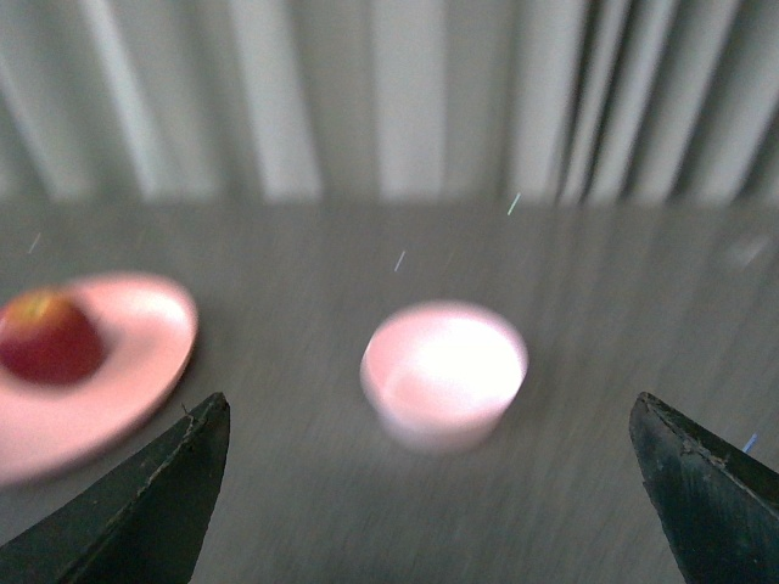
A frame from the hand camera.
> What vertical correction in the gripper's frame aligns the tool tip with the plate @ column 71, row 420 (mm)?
Move the gripper 194mm down.
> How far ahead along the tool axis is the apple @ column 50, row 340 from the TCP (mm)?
That'd be 237mm.
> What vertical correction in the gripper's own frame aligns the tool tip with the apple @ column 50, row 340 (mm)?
Move the gripper 151mm down.
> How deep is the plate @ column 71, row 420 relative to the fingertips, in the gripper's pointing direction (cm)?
19.3cm ahead.
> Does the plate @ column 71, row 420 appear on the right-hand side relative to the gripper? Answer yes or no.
no
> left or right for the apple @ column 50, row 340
The apple @ column 50, row 340? left.
